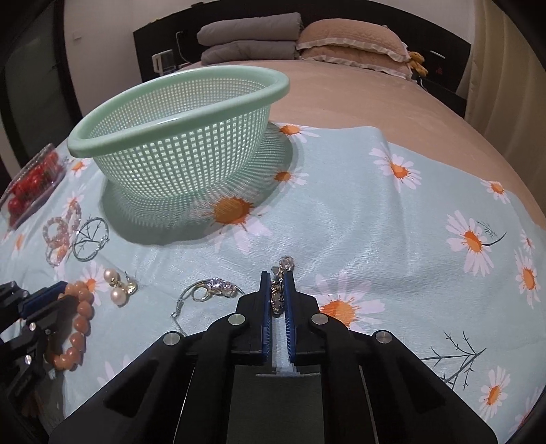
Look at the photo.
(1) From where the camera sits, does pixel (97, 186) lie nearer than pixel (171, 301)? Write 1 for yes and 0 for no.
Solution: 0
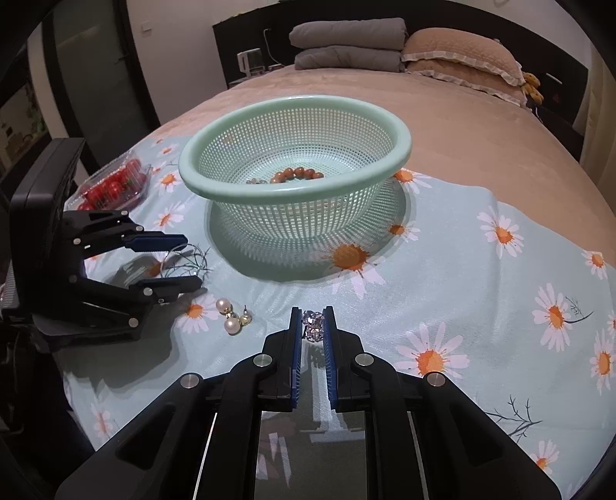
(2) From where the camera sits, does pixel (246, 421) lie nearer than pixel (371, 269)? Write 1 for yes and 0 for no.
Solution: 1
